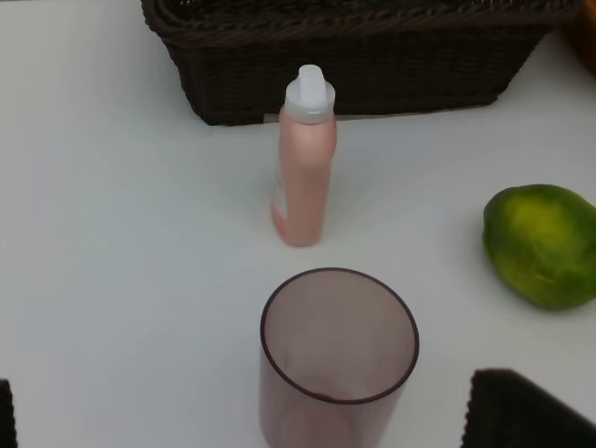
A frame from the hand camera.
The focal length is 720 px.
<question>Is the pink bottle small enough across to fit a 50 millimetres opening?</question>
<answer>yes</answer>
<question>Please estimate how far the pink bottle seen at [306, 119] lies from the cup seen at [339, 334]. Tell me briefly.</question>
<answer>I'd say 121 millimetres.</answer>
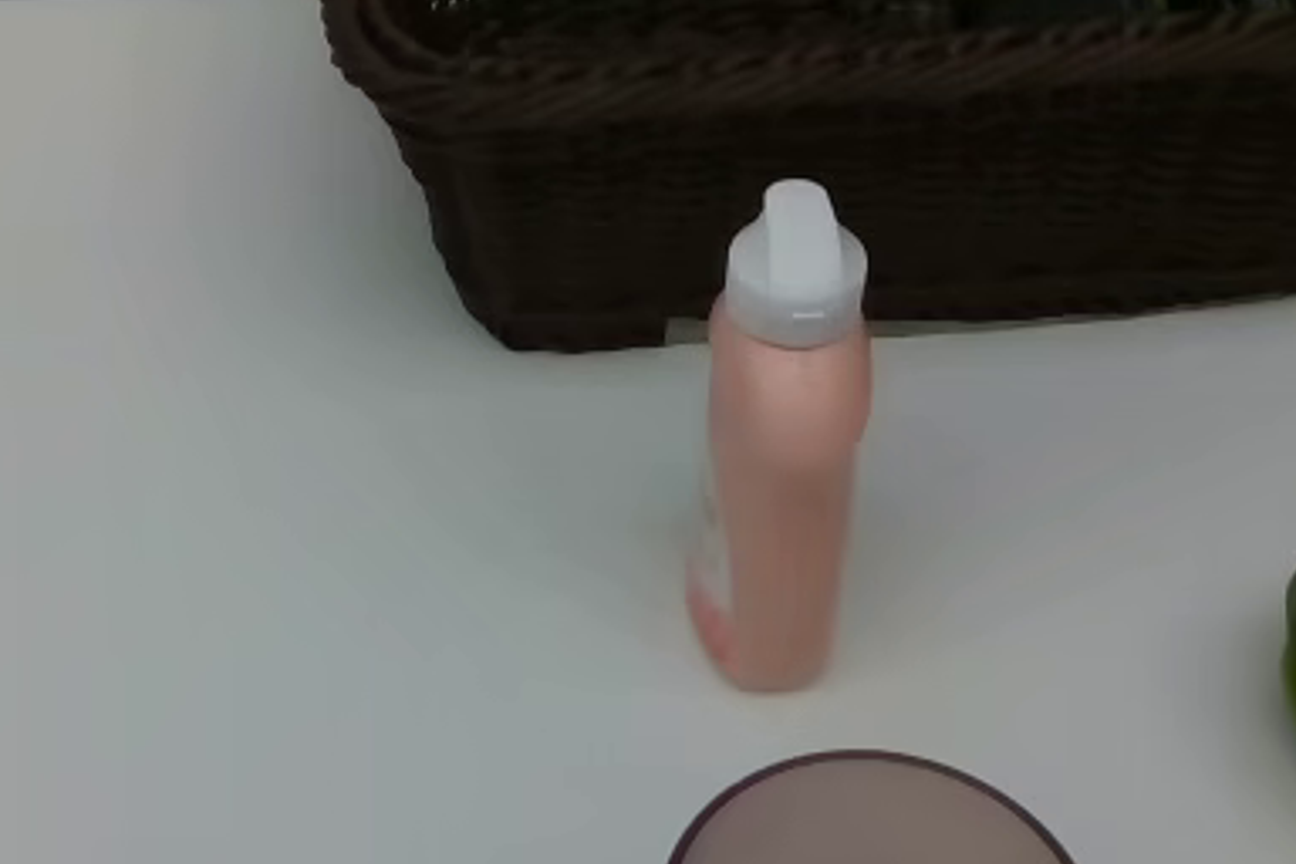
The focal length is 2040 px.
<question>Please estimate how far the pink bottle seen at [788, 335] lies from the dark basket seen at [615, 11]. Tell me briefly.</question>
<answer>I'd say 254 millimetres.</answer>
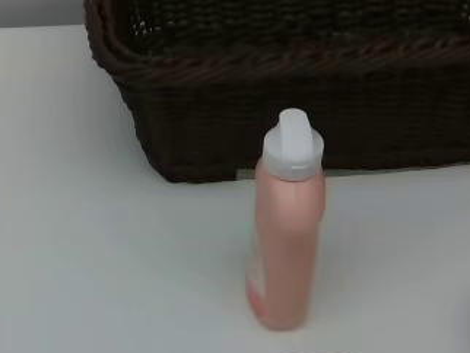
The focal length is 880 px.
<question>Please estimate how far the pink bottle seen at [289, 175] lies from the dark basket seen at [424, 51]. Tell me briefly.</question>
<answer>I'd say 121 millimetres.</answer>
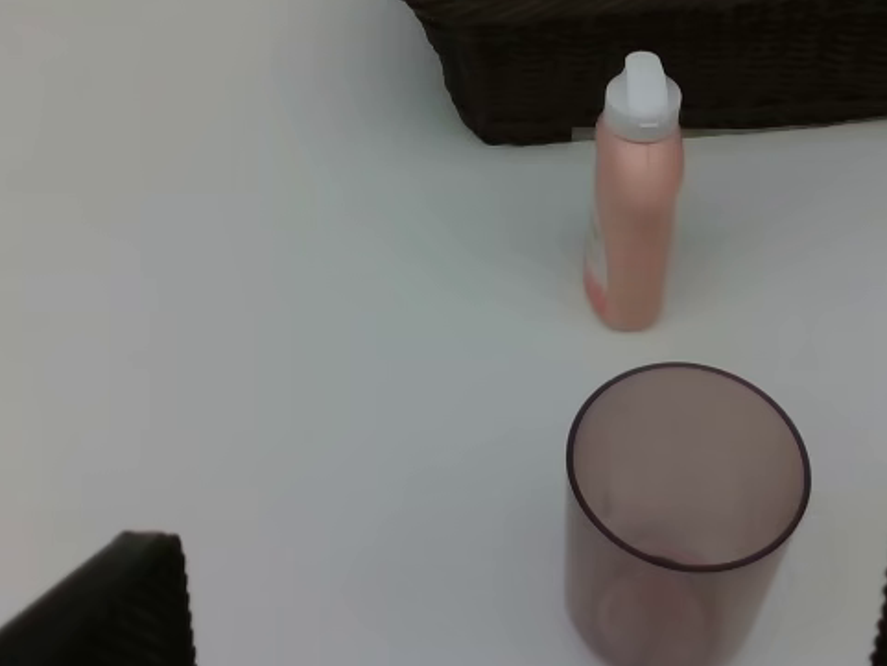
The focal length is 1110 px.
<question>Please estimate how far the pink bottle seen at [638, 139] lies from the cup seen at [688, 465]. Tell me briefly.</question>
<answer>I'd say 120 millimetres.</answer>
